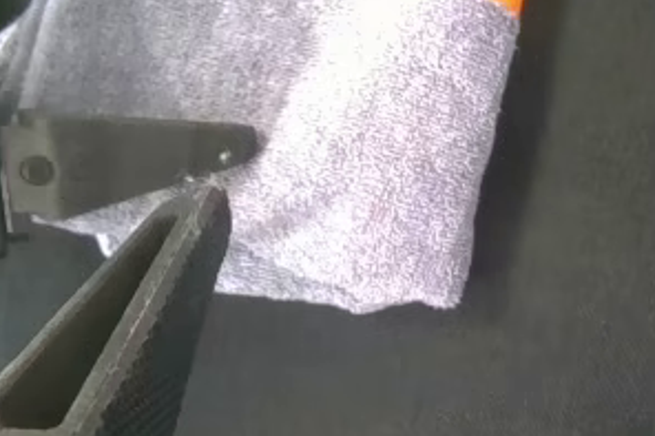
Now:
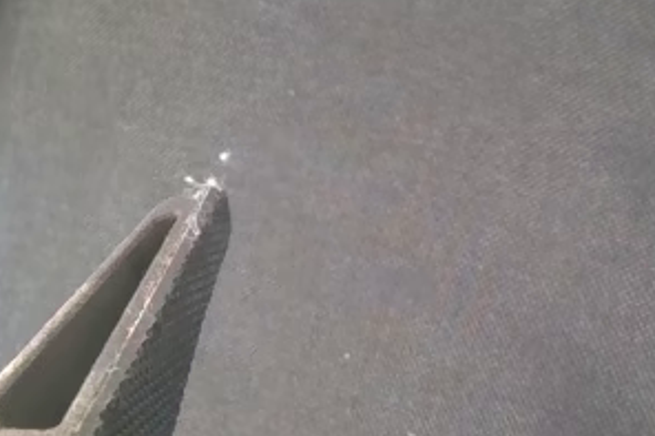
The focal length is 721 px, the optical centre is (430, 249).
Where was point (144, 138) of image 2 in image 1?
hidden
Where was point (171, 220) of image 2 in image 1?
on the gripper
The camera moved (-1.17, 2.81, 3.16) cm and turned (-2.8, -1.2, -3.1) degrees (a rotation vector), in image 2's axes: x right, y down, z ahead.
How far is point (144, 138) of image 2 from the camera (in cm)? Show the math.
In image 1: hidden, so can't triangulate
Estimated depth ≈ 26.2 cm
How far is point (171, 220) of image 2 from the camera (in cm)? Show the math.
In image 1: it moves with the camera, so can't triangulate
Estimated depth ≈ 11.4 cm
